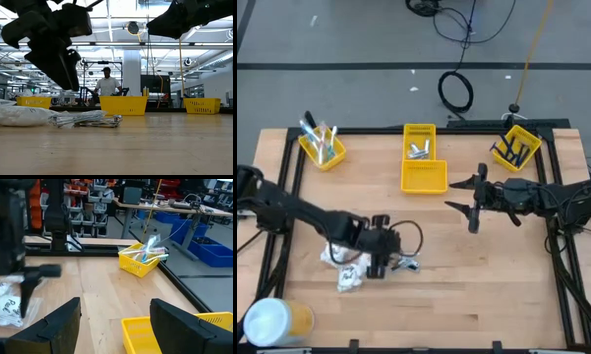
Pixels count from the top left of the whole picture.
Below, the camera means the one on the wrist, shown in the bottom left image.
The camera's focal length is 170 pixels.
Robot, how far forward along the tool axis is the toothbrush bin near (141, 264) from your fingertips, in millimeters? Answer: 416
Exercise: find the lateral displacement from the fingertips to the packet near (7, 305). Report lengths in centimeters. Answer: 20.6 left
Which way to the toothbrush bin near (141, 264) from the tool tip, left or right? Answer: right
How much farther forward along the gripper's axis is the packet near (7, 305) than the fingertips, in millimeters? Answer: 223
